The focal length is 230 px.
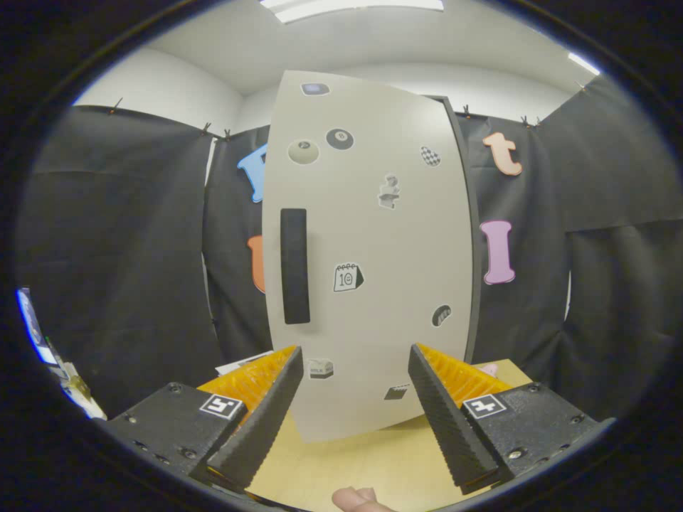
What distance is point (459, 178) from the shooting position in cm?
37.2

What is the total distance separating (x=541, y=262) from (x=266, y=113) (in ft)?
6.195

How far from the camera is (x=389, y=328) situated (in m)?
0.324

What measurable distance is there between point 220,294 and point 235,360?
0.412m

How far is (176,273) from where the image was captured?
0.857 meters

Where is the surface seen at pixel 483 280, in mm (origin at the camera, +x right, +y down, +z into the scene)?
(608, 120, 844)

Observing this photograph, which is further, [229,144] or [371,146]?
[229,144]

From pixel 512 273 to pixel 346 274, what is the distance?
0.902 meters

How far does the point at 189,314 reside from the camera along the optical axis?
2.903 ft

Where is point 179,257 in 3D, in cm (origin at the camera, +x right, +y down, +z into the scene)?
(-76.4, 0.7, 88.0)

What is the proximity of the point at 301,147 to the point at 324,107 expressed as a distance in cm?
10.5

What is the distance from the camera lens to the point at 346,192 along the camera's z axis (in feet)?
1.003

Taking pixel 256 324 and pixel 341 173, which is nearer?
pixel 341 173

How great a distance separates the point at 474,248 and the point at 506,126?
108.4 centimetres

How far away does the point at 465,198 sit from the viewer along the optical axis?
1.233 ft

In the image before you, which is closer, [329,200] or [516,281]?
[329,200]

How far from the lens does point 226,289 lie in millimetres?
973

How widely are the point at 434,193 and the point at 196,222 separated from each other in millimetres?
1082

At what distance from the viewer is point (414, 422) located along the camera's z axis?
451 mm

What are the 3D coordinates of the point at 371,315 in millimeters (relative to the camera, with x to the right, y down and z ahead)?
(43, 97, 316)

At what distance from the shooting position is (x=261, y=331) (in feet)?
3.152
